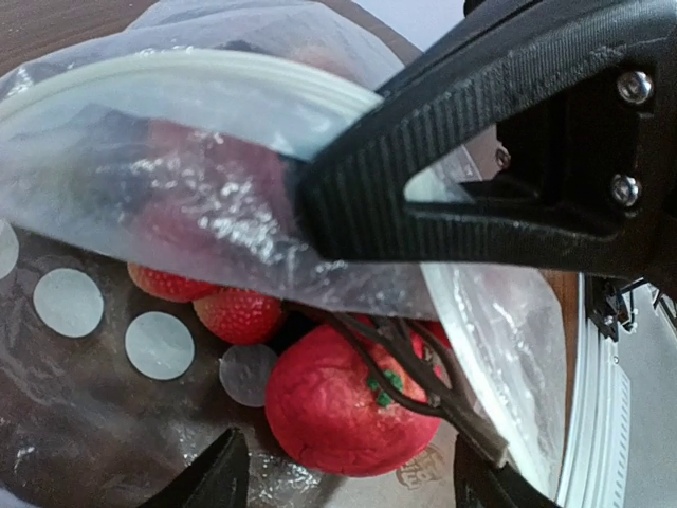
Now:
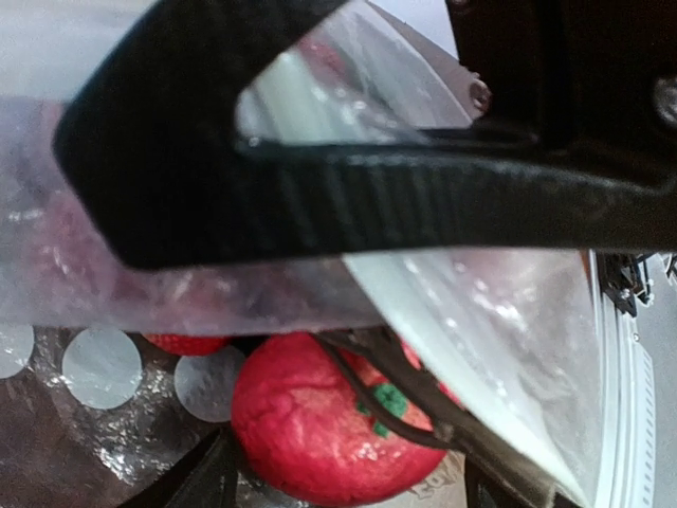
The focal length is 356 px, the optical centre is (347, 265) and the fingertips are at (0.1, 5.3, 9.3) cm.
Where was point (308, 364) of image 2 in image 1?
[334, 352]
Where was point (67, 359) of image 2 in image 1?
[130, 332]
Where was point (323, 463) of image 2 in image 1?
[338, 422]
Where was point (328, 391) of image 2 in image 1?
[347, 371]
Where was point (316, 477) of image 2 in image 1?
[332, 436]
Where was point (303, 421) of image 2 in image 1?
[327, 390]
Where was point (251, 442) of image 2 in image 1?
[283, 412]
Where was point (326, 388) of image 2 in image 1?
[345, 369]
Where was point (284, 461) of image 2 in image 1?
[308, 422]
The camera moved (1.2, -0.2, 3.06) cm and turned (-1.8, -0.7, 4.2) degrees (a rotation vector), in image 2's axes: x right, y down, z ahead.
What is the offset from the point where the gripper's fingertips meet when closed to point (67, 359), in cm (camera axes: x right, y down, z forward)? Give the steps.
In image 1: (130, 332)
Lens distortion: too large to triangulate
Depth by eye ≈ 9.3 cm
Right of the camera ≈ -9.6 cm
Down from the camera ≈ 3.2 cm
From the fingertips = (right, down, depth) − fingertips = (-9.6, 3.2, 9.3) − (0.1, 5.3, 9.3) = (-9.7, -2.1, 0.0) cm
Would the fingertips close on that exact spot? no
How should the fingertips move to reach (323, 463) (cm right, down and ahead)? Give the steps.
In image 1: (338, 422)
Lens distortion: too large to triangulate
Depth by eye ≈ 7.8 cm
Right of the camera ≈ -0.6 cm
Down from the camera ≈ 4.8 cm
From the fingertips = (right, down, depth) − fingertips = (-0.6, 4.8, 7.8) − (0.1, 5.3, 9.3) = (-0.7, -0.5, -1.5) cm
Would the fingertips close on that exact spot? maybe
